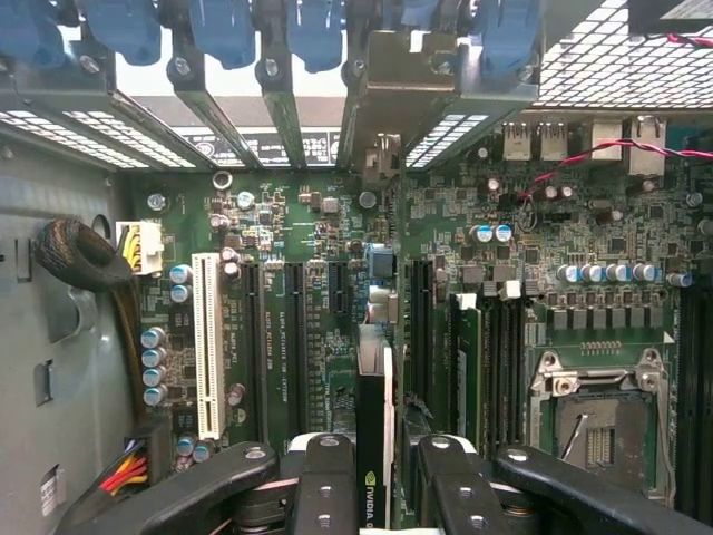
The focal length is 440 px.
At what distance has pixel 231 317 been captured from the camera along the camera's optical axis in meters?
0.212

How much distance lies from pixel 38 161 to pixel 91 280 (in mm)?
44

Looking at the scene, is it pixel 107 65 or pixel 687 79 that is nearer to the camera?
pixel 107 65

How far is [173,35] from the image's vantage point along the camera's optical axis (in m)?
0.097

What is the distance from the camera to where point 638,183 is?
0.215 m

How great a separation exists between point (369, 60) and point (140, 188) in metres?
0.147

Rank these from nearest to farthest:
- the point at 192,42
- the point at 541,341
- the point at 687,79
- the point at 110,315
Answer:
the point at 192,42 < the point at 687,79 < the point at 110,315 < the point at 541,341

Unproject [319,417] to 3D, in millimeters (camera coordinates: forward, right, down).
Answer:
(217, -18, 72)

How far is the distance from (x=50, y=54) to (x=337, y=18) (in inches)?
2.43

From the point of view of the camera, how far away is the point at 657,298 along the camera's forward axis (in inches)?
8.93

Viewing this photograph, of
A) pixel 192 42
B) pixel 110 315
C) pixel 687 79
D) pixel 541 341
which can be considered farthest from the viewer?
pixel 541 341

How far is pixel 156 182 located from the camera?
206 mm

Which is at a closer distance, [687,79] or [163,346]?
[687,79]

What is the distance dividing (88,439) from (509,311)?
0.635 ft

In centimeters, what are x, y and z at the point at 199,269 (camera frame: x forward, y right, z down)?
(19.9, -7.1, -0.2)

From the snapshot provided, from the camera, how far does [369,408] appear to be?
13.2 cm

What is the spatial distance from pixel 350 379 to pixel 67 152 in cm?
15.2

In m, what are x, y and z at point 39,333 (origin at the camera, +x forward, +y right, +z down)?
(0.149, -0.108, 0.021)

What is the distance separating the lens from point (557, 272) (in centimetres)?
22.2

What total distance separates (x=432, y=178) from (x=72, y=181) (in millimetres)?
155

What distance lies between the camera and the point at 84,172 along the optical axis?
6.94 inches

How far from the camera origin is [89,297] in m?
0.168

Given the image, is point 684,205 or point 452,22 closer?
point 452,22
